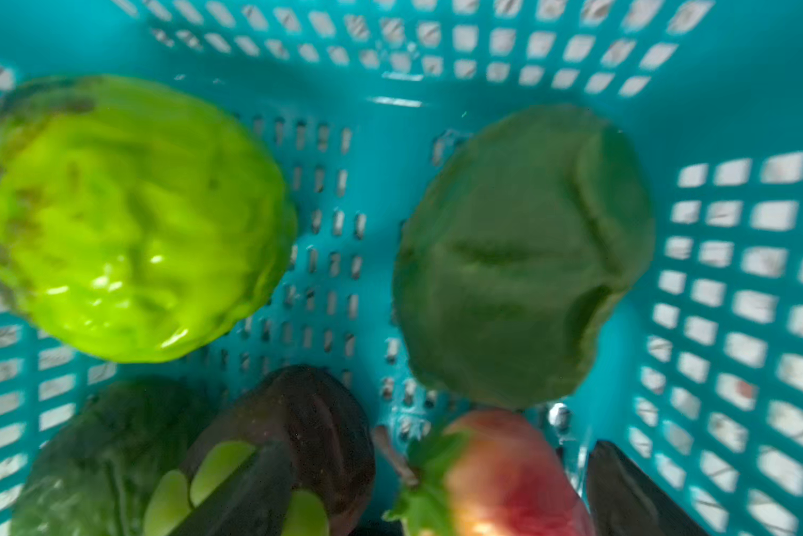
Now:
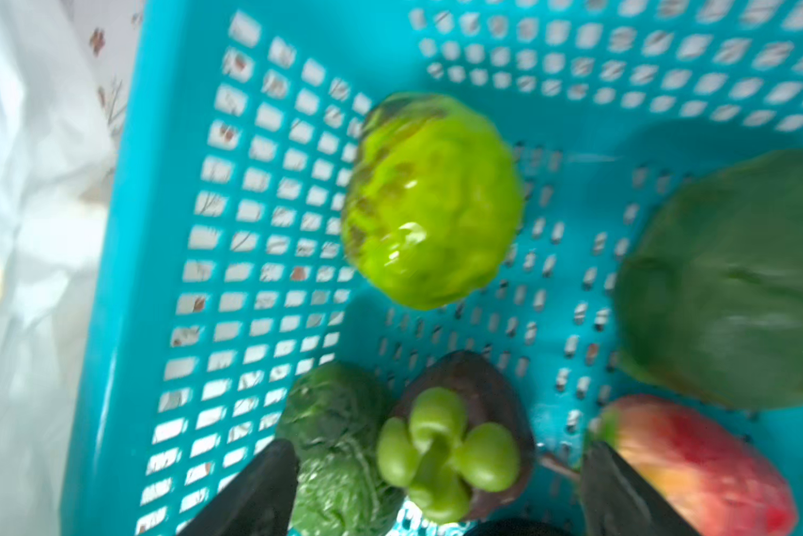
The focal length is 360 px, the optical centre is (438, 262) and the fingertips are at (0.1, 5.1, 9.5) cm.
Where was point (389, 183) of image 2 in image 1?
[16, 217]
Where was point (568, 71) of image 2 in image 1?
[312, 30]
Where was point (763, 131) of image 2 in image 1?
[542, 90]
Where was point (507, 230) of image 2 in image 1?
[245, 253]
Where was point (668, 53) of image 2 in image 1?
[402, 2]
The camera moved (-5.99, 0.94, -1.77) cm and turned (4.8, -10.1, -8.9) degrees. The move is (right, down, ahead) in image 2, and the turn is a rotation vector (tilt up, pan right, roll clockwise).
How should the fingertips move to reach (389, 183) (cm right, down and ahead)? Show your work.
In image 1: (16, 217)
Lens distortion: small
Without the rotation = (16, 217) rotated by (-4.8, 10.1, 8.9) degrees = (153, 203)
Disparity in x = 153 - 389 = -236 px
Pixels from centre = 153 - 438 = -285 px
Depth = (focal length · move right - pixels from centre · move ahead) / disparity = (360 · (-5.99) - (-285) · (-1.77)) / (-236) = (-2156.4 - 504.45) / (-236) = -2660.85 / (-236) = 11.3 cm
Right of the camera ≈ -1.5 cm
Down from the camera ≈ -2.3 cm
Offset = (right, down, depth) - fingertips = (-1.5, -2.3, 11.3) - (0.1, 5.1, 9.5) = (-1.6, -7.4, 1.8) cm
Would the fingertips close on that exact spot? no
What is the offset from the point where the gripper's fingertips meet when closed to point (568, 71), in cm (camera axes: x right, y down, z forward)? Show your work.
In image 1: (312, 30)
Lens distortion: small
Without the rotation = (312, 30) rotated by (-4.8, 10.1, 8.9) degrees = (415, 67)
Disparity in x = 415 - 568 = -153 px
Pixels from centre = 415 - 438 = -23 px
Depth = (focal length · move right - pixels from centre · move ahead) / disparity = (360 · (-5.99) - (-23) · (-1.77)) / (-153) = (-2156.4 - 40.71) / (-153) = -2197.11 / (-153) = 14.4 cm
Right of the camera ≈ 5.2 cm
Down from the camera ≈ -7.1 cm
Offset = (right, down, depth) - fingertips = (5.2, -7.1, 14.4) - (0.1, 5.1, 9.5) = (5.1, -12.2, 4.9) cm
Would the fingertips close on that exact spot? no
